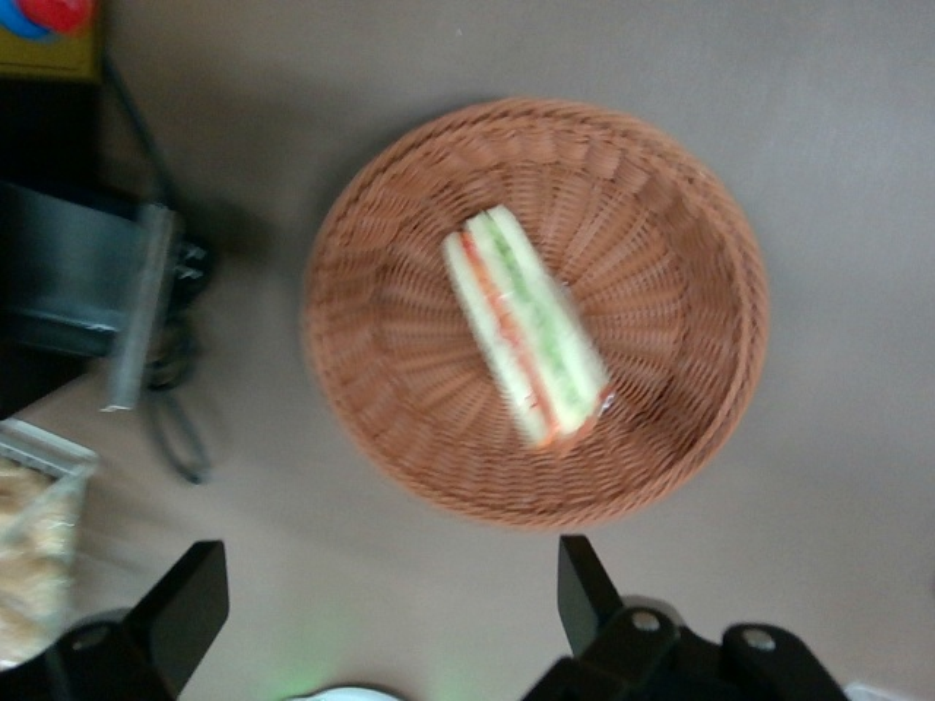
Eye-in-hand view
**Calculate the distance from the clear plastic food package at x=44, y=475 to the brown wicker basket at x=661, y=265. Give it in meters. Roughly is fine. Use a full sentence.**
The distance from the clear plastic food package at x=44, y=475 to the brown wicker basket at x=661, y=265 is 0.54 metres.

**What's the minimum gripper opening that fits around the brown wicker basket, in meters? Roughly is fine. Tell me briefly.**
For the brown wicker basket, the width is 0.28 metres.

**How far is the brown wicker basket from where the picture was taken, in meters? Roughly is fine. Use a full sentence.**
Seen from the camera, the brown wicker basket lies at a depth of 0.37 metres.

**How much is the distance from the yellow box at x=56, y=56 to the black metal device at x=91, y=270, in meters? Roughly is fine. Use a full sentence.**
The black metal device at x=91, y=270 lies at a distance from the yellow box at x=56, y=56 of about 0.13 metres.

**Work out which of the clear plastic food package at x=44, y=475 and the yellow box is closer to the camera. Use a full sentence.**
The nearer to the camera, of the clear plastic food package at x=44, y=475 and the yellow box, is the yellow box.

